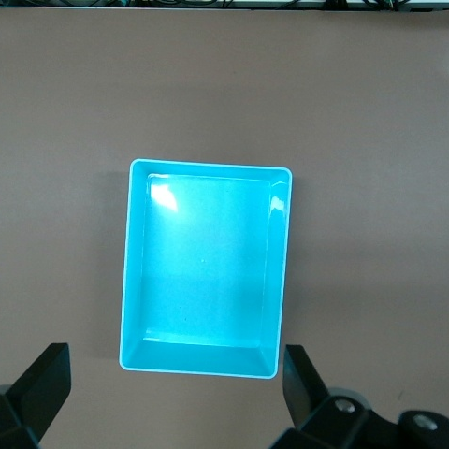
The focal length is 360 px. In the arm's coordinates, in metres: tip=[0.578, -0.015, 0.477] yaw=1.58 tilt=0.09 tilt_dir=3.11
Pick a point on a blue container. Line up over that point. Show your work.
Blue container: at (136, 271)
Going straight down, the gripper lands at: (193, 263)
Gap right in the picture ≈ -0.094 m
Gap up in the picture ≈ -0.008 m
Picture right, in the arm's axes = (cos(yaw), sin(yaw)) = (cos(1.58), sin(1.58)) = (-0.009, 1.000)
Picture up, in the arm's axes = (-sin(yaw), cos(yaw)) = (-1.000, -0.009)
Move = gap right × picture right + gap up × picture up = -0.094 × (-0.009, 1.000) + (-0.008) × (-1.000, -0.009) = (0.009, -0.094) m
New position = tip + move = (0.578, -0.015) + (0.009, -0.094) = (0.587, -0.109) m
Length of the move = √(0.009² + (-0.094)²) = 0.094 m
Lined up before moving (within 0.02 m)? 0.094 ≥ 0.02, so no
